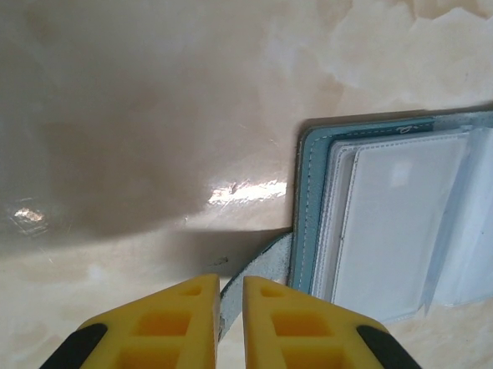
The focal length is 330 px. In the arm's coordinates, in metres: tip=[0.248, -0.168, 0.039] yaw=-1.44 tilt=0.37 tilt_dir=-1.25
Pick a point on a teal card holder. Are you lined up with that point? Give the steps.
Teal card holder: pixel (310, 187)
Going straight down, the gripper lands at: (204, 239)
Gap right in the image ≈ 0.039 m
Gap up in the image ≈ 0.017 m
Image right, in the arm's axes = (cos(yaw), sin(yaw)) = (cos(-1.44), sin(-1.44)) = (0.130, -0.991)
Image up, in the arm's axes = (-sin(yaw), cos(yaw)) = (0.991, 0.130)
Move = gap right · image right + gap up · image up = 0.039 · (0.130, -0.991) + 0.017 · (0.991, 0.130) = (0.022, -0.036) m
Goal = tip + move = (0.248, -0.168) + (0.022, -0.036) = (0.270, -0.204) m
Distance to move = √(0.022² + (-0.036)²) = 0.042 m
Lined up (within 0.02 m)? 0.042 ≥ 0.02, so no
